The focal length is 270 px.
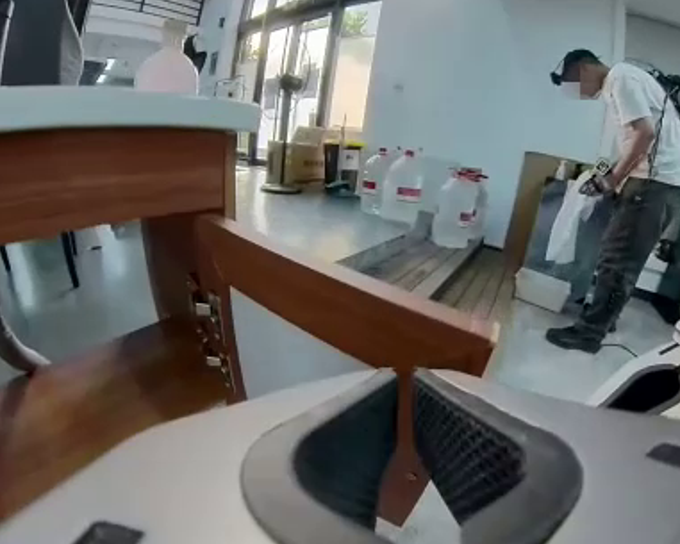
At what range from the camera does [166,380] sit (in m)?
0.38

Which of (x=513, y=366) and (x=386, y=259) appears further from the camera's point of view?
(x=386, y=259)

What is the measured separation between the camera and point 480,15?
1.53 m

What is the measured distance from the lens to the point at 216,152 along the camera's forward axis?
9.36 inches

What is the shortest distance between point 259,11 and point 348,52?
2.46m

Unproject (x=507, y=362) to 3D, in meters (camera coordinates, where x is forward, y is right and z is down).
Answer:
(0.967, 0.674, 0.403)

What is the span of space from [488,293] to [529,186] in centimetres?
120.7

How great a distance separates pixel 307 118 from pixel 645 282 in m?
4.27

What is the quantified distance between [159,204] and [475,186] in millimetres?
1799

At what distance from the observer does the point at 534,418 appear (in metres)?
0.06

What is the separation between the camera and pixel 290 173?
266.8 centimetres

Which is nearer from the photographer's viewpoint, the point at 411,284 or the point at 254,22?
the point at 411,284

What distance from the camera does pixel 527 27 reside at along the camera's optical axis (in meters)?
1.35

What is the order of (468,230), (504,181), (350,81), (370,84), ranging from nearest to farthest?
(468,230), (504,181), (370,84), (350,81)

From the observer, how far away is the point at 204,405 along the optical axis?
348 mm

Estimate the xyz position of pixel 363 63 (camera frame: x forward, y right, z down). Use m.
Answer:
(2.706, 0.178, -2.534)

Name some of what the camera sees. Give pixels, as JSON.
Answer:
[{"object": "person", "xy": [630, 188]}]

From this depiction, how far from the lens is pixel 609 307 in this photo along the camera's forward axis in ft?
2.98
